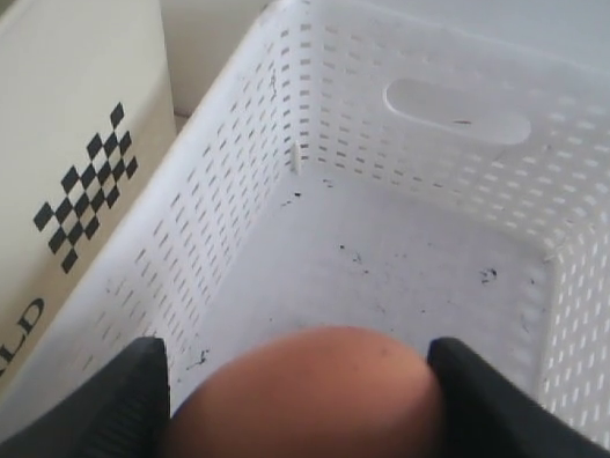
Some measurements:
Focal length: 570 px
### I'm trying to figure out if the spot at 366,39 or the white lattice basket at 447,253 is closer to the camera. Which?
The spot at 366,39.

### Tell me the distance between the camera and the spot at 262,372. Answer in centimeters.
10.0 cm.

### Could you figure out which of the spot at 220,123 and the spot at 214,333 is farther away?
The spot at 214,333.

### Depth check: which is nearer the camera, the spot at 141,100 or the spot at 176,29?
The spot at 141,100.

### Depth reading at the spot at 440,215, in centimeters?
25.3 cm.

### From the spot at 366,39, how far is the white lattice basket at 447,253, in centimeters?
9.7 cm.

